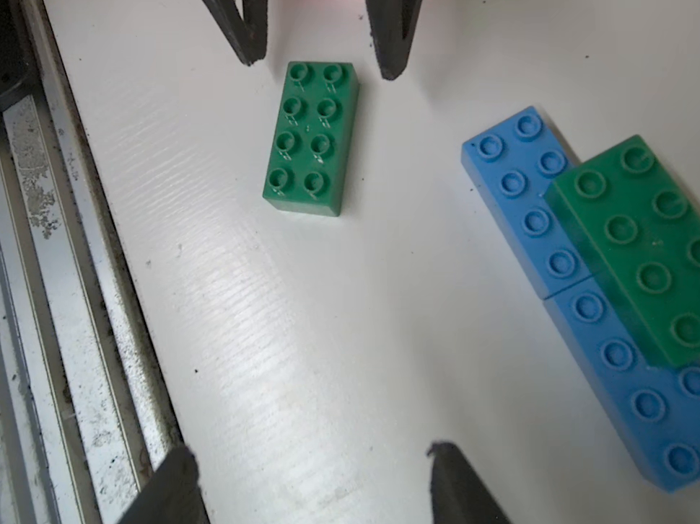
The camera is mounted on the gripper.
Which edge should a side-to-side scan start from, left or right, if the green brick at pixel x=681, y=295 is meant to come after the blue brick at pixel x=513, y=157? Format: JSON Answer: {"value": "left"}
Is the gripper's right side, from the camera's view, the side facing the blue brick at pixel x=513, y=157? Format: JSON Answer: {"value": "yes"}
